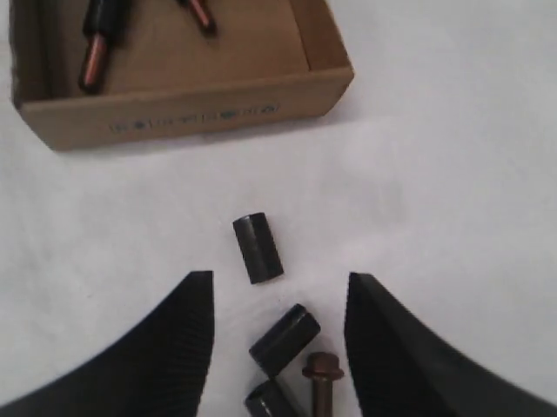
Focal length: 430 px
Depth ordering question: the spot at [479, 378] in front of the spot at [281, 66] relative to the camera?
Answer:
Yep
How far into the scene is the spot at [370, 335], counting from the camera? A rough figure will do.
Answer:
0.10 metres
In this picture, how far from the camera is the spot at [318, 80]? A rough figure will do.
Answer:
0.20 metres
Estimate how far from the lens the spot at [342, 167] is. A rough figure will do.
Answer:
0.24 metres
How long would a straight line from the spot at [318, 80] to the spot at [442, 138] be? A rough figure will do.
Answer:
0.10 metres
